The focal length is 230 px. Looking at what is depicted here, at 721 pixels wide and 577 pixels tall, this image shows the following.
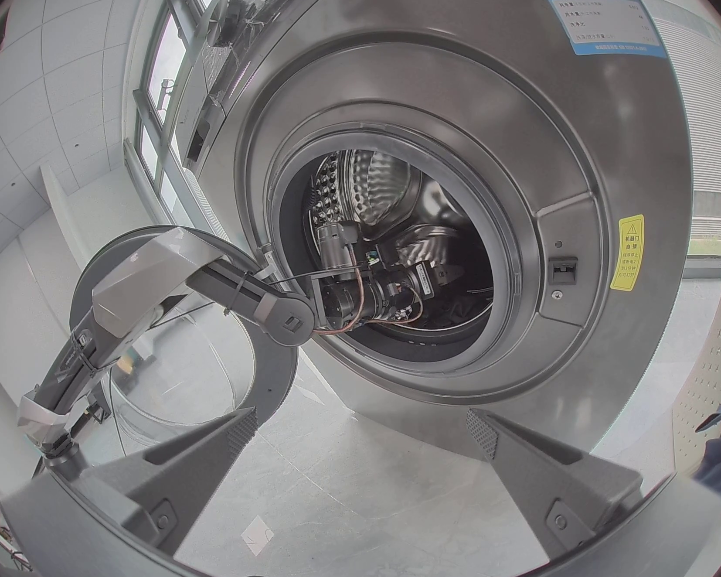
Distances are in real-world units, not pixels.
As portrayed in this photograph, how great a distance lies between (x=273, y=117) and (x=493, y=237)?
23.7 centimetres

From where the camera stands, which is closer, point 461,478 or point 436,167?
point 436,167

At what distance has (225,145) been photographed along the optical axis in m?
0.238

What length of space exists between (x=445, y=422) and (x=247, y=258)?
1.402ft

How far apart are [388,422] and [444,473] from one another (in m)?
0.166

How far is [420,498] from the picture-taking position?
319mm

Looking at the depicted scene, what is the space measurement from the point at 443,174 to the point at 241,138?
0.235 metres

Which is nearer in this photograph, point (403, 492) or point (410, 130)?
point (410, 130)

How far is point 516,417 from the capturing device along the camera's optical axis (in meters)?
0.221

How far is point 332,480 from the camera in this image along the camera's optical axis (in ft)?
1.300

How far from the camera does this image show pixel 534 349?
183mm

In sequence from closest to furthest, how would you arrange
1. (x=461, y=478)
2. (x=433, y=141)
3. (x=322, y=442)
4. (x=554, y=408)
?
(x=433, y=141)
(x=554, y=408)
(x=461, y=478)
(x=322, y=442)

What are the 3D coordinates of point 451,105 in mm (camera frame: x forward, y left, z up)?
(117, -59, 119)

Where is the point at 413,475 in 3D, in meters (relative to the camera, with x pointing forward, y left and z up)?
(0.365, -0.108, -0.375)

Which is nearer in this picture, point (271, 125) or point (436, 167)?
point (436, 167)

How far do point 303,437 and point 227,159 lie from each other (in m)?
0.630

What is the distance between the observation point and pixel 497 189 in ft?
0.440

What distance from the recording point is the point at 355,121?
0.510 feet

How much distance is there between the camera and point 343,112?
158 mm

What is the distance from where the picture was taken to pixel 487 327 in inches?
7.81

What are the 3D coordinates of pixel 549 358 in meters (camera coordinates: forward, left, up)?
(0.176, -0.185, -0.067)

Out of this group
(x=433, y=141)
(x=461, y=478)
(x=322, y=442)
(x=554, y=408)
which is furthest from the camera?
(x=322, y=442)

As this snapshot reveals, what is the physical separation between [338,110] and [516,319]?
236 millimetres
